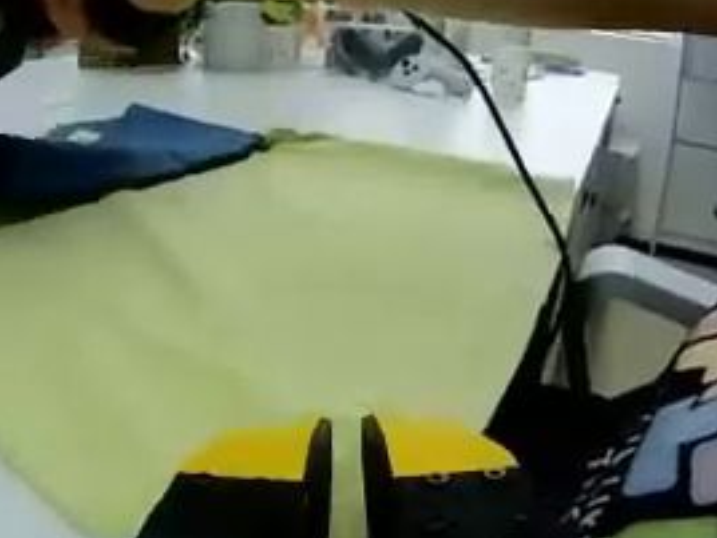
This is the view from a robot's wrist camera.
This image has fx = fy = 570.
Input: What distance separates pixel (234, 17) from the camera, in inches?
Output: About 36.6 inches
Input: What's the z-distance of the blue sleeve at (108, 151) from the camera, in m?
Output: About 0.345 metres
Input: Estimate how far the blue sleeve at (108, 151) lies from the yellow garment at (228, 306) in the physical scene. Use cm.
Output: About 19.8 centimetres
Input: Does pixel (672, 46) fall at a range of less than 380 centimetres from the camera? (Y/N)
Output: Y
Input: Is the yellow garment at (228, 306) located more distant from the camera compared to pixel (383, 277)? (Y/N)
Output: N
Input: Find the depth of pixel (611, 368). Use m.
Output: About 1.427 metres
